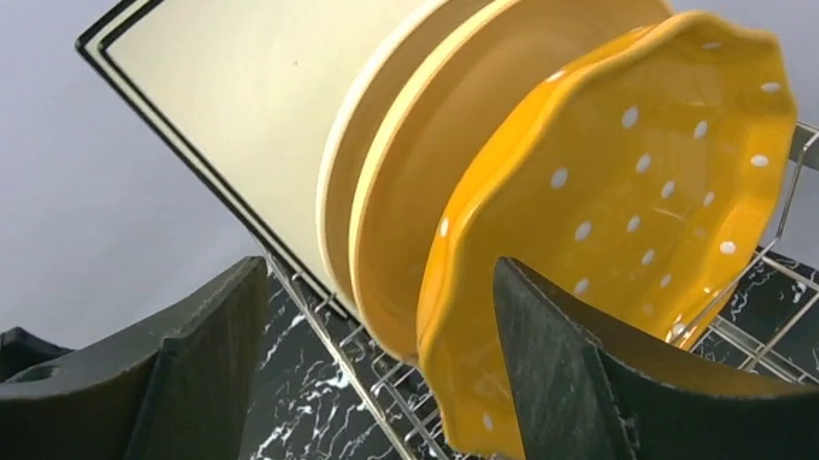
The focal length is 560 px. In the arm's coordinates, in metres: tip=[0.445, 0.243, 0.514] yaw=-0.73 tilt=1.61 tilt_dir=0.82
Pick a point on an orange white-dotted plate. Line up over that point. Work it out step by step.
Orange white-dotted plate: at (629, 180)
Spot straight below the gripper: (431, 338)
Offset right in the image ≈ 0.076 m
Offset up in the image ≈ 0.059 m
Image right, in the arm's axes = (cos(yaw), sin(yaw)) = (cos(-0.73), sin(-0.73)) = (0.745, -0.667)
Image up, in the arm's axes = (-sin(yaw), cos(yaw)) = (0.667, 0.745)
Move = offset right × image right + offset up × image up = 0.076 × (0.745, -0.667) + 0.059 × (0.667, 0.745) = (0.096, -0.007) m
New position = tip + move = (0.445, 0.243) + (0.096, -0.007) = (0.541, 0.236) m
Distance to move = √(0.096² + (-0.007)²) = 0.096 m
Lined up before moving (within 0.02 m)? 0.096 ≥ 0.02, so no
